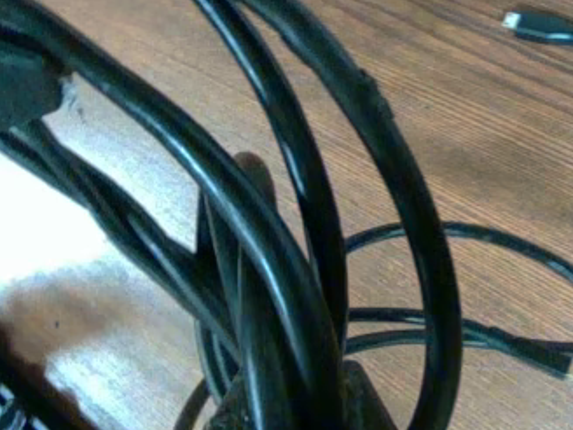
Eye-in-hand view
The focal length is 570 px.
<question>How far into the scene is point 545,180, counting from the camera?</question>
<answer>Approximately 284 mm.</answer>
<question>Which of point 119,117 and point 262,210 is at the front, depth-wise?</question>
<answer>Point 262,210 is closest.</answer>
<question>Work out how much farther point 133,145 lies from the camera than point 386,287 does.</question>
<answer>Around 89 mm deeper.</answer>
<question>depth from camera for point 112,388</question>
<answer>399 mm.</answer>
